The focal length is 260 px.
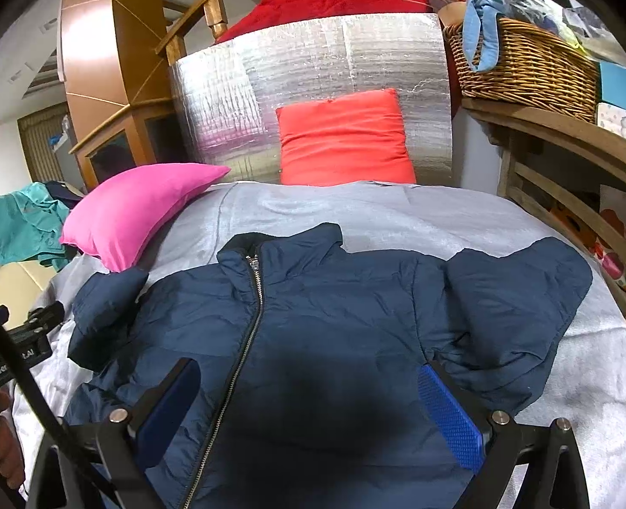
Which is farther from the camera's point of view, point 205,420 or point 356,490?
point 205,420

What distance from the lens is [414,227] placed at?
41.0cm

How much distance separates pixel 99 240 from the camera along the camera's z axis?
1.342 ft

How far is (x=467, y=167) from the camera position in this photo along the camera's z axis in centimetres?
83.5

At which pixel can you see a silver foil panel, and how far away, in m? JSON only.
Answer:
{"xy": [303, 81], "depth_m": 0.752}

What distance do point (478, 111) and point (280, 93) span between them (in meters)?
0.659

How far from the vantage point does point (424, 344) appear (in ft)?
0.697

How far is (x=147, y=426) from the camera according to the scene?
5.6 cm

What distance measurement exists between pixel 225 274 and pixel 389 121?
25.81 inches

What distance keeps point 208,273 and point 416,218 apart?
360 mm

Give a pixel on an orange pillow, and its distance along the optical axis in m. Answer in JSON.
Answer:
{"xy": [341, 141], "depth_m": 0.712}

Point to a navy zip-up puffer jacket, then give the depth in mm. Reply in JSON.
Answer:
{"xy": [324, 324], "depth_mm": 260}

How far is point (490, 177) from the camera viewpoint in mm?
825

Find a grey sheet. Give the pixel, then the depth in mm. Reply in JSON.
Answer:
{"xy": [388, 209], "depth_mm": 476}

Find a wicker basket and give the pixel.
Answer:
(525, 68)

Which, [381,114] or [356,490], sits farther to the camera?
[381,114]

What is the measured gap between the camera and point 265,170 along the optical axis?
96.2 cm

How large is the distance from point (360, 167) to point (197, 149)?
65.6cm

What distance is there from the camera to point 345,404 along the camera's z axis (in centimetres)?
18.3

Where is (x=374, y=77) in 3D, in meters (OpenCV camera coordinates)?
(0.204, -0.590, 0.707)

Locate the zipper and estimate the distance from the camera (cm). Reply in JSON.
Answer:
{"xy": [252, 320], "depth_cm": 29.3}

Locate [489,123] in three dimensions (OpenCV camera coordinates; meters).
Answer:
(0.628, -0.489, 0.697)

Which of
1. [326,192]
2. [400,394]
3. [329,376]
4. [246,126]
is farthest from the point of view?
[246,126]
